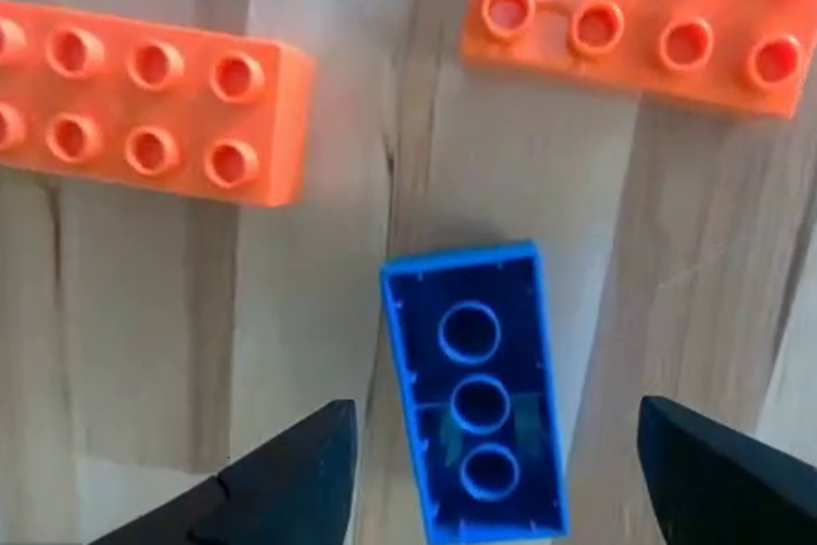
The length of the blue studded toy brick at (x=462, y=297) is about 61 mm.
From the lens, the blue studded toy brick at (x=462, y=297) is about 122 mm away.
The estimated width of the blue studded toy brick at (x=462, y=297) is 30 mm.
